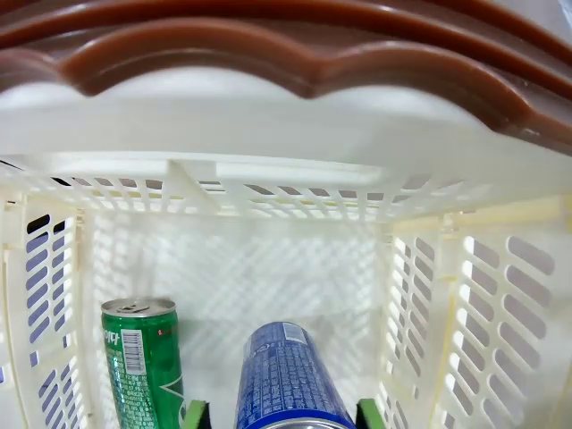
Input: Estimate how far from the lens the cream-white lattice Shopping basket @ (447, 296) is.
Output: about 14.5 centimeters
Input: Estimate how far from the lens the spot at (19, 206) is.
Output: about 14.3 centimeters
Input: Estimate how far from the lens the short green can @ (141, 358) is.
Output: about 17.1 centimeters
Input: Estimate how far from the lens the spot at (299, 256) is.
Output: about 23.1 centimeters
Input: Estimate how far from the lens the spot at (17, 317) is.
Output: about 13.5 centimeters
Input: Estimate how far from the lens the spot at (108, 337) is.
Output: about 17.0 centimeters
